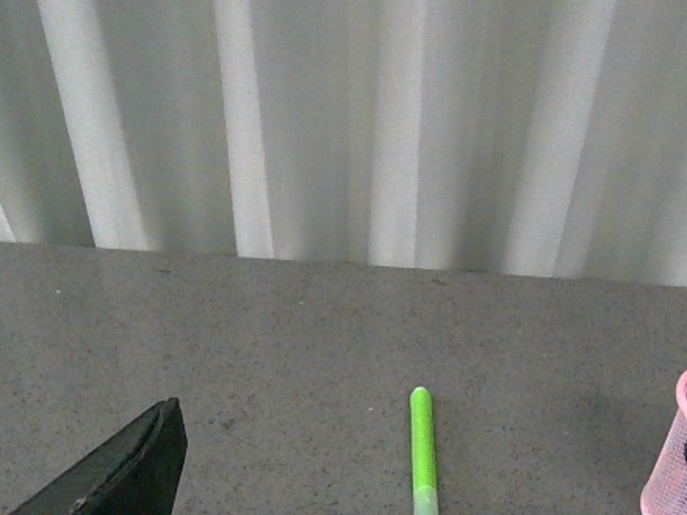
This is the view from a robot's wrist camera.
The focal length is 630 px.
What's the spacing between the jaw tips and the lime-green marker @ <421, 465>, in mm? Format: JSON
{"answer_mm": 332}
